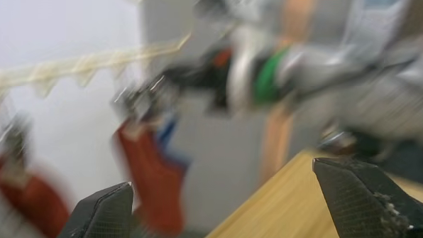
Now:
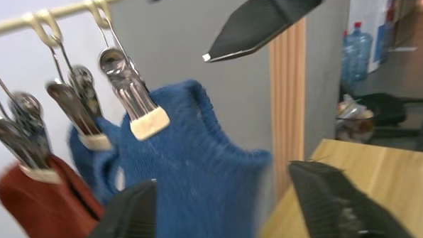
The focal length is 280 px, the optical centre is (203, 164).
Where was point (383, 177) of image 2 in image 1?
hidden
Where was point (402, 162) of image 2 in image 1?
hidden
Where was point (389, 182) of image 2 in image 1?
hidden
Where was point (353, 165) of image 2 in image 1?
hidden
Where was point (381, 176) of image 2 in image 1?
hidden
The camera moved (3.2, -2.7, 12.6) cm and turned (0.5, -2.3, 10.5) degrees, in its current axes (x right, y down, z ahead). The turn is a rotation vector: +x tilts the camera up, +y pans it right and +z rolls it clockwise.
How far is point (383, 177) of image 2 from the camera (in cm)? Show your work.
Match in image 1: hidden, so can't triangulate
Estimated depth ≈ 42.9 cm
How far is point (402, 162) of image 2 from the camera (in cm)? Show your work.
Match in image 1: hidden, so can't triangulate
Estimated depth ≈ 45.0 cm
